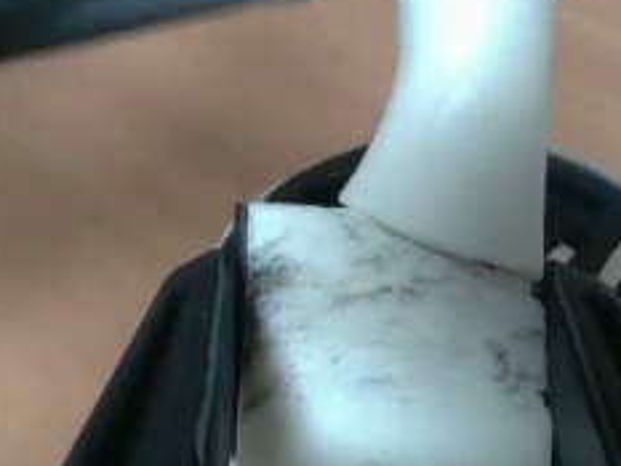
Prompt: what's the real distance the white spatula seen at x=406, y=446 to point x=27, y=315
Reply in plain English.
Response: They're about 426 mm apart.

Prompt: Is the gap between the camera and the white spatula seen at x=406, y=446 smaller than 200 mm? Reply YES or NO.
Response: YES

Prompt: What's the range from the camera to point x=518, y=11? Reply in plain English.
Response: Point x=518, y=11 sits about 116 mm away.

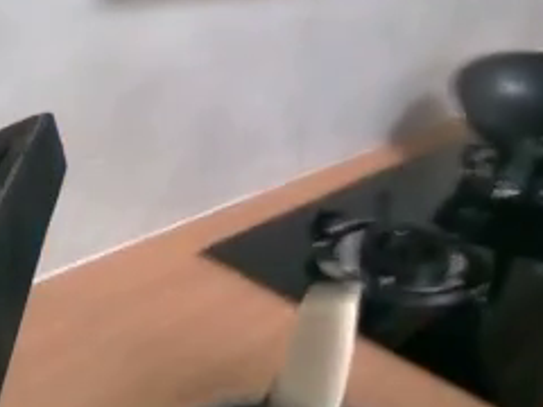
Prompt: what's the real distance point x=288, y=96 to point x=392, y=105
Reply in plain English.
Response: They're about 286 mm apart.

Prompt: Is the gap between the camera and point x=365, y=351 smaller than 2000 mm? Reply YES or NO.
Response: YES

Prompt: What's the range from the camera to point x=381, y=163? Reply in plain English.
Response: Point x=381, y=163 sits about 1246 mm away.

